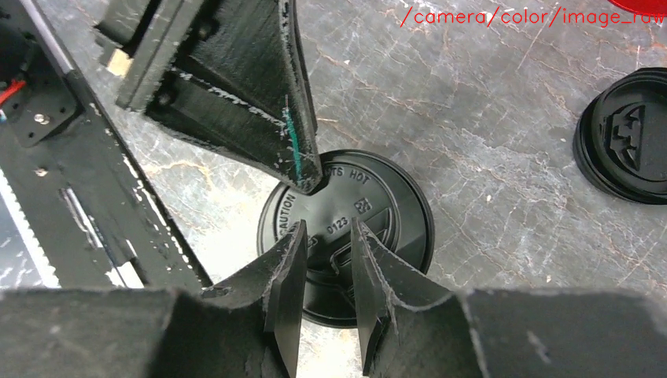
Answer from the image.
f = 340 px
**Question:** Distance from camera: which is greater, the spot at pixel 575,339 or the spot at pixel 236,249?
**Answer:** Comparing the spot at pixel 236,249 and the spot at pixel 575,339, the more distant object is the spot at pixel 236,249.

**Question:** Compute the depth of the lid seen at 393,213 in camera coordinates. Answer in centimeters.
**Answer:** The lid seen at 393,213 lies at roughly 16.2 cm from the camera.

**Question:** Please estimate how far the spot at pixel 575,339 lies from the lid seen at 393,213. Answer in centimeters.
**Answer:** The distance of the spot at pixel 575,339 from the lid seen at 393,213 is about 13.1 cm.

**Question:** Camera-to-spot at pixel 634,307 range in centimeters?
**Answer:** The distance between the lens and the spot at pixel 634,307 is 3.3 cm.

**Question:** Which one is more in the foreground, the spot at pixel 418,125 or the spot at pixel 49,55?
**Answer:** Depth-wise, of the spot at pixel 418,125 and the spot at pixel 49,55, the nearer is the spot at pixel 418,125.

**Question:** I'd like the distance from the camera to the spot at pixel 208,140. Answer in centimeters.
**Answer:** The z-distance from the camera to the spot at pixel 208,140 is 13.9 cm.

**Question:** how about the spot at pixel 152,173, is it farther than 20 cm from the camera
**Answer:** yes

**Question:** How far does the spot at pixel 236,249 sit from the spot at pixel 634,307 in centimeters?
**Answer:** Taking depth into account, the spot at pixel 634,307 and the spot at pixel 236,249 are 28.7 cm apart.

